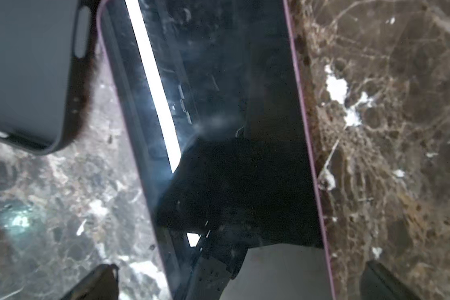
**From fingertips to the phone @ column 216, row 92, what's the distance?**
Roughly 6.3 centimetres.

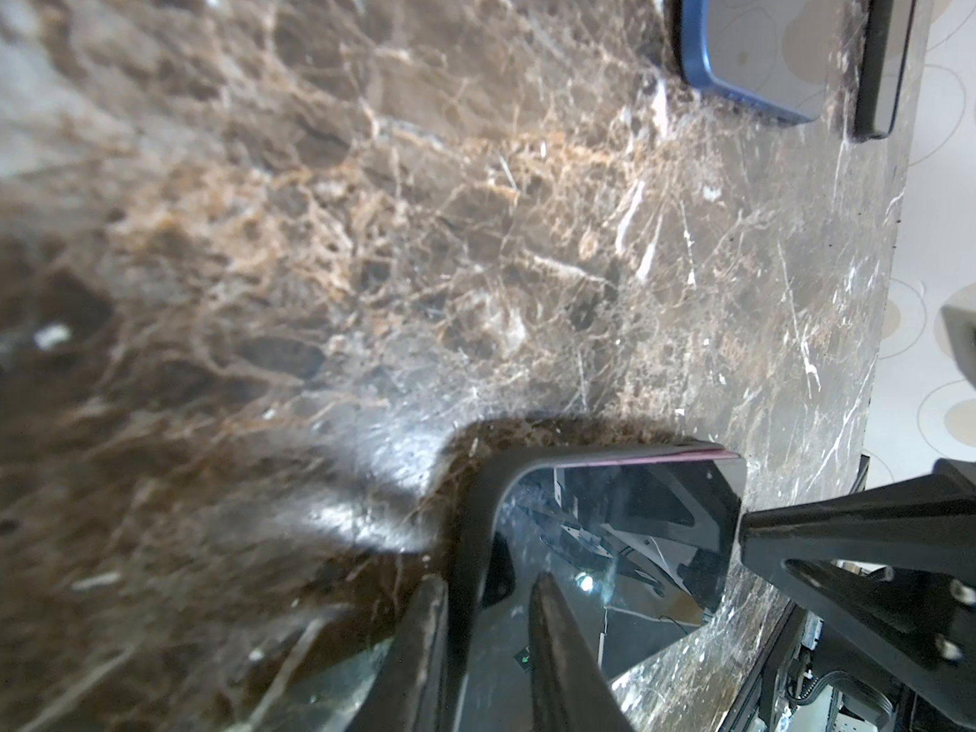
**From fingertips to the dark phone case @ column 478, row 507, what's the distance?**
Roughly 2.0 centimetres.

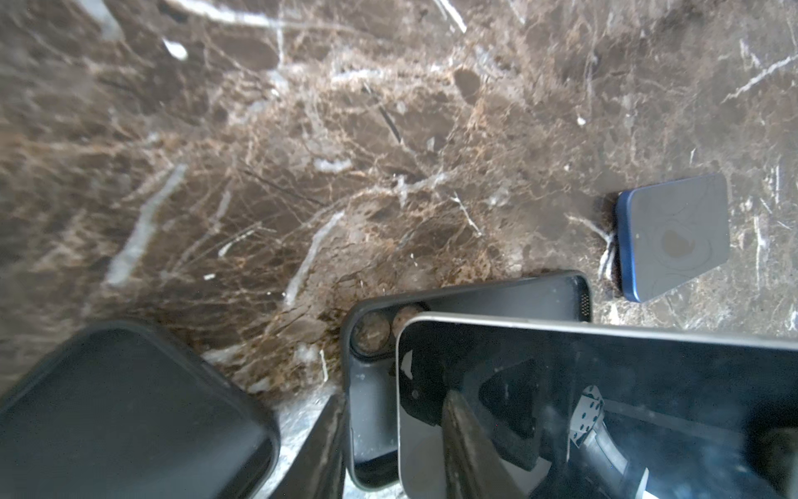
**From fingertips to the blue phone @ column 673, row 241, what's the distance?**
Roughly 23.3 centimetres.

